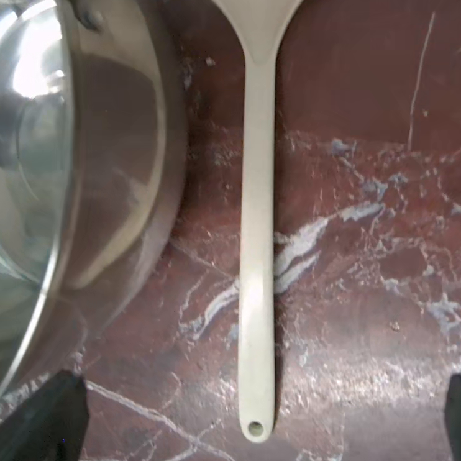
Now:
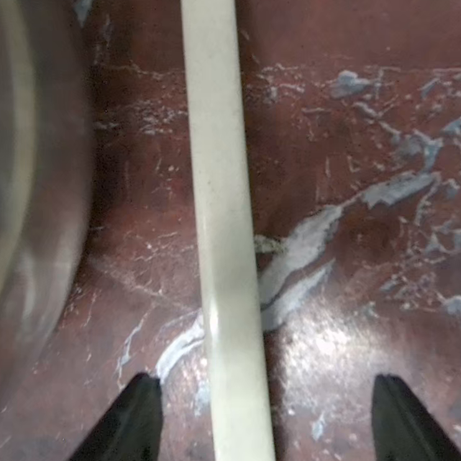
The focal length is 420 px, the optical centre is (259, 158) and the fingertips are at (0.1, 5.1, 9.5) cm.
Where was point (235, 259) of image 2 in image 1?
[261, 245]
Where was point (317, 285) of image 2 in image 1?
[310, 266]
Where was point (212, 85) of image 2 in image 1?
[257, 139]
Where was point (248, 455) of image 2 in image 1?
[258, 367]
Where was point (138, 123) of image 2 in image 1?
[211, 157]
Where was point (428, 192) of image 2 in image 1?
[378, 215]
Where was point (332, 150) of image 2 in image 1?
[324, 184]
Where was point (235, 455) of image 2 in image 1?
[250, 366]
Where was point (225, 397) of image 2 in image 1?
[247, 330]
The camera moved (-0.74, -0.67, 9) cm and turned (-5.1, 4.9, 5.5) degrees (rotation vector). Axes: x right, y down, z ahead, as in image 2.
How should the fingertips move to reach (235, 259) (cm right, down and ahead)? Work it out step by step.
In image 1: (261, 245)
Lens distortion: small
Without the rotation = (261, 245) rotated by (5.1, -4.9, -5.5) degrees = (232, 208)
Shift in y = 208 - 259 = -51 px
Pixels from centre = 208 - 158 = 50 px
Depth = (focal length × move down - pixels from centre × move ahead) / shift = (420 × (-0.67) - 50 × 9) / (-51) = (-281.4 - 450) / (-51) = -731.4 / (-51) = 14.3 cm
Right of the camera ≈ -0.8 cm
Down from the camera ≈ 3.2 cm
From the fingertips = (right, down, depth) - fingertips = (-0.8, 3.2, 14.3) - (0.1, 5.1, 9.5) = (-0.9, -1.9, 4.8) cm
Between the fingers? no
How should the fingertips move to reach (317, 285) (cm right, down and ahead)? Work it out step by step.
In image 1: (310, 266)
Lens distortion: small
Without the rotation = (310, 266) rotated by (5.1, -4.9, -5.5) degrees = (281, 223)
Shift in y = 223 - 285 = -62 px
Pixels from centre = 223 - 158 = 65 px
Depth = (focal length × move down - pixels from centre × move ahead) / shift = (420 × (-0.67) - 65 × 9) / (-62) = (-281.4 - 585) / (-62) = -866.4 / (-62) = 14.0 cm
Right of the camera ≈ 1.9 cm
Down from the camera ≈ 3.9 cm
From the fingertips = (right, down, depth) - fingertips = (1.9, 3.9, 14.0) - (0.1, 5.1, 9.5) = (1.8, -1.2, 4.5) cm
Between the fingers? no
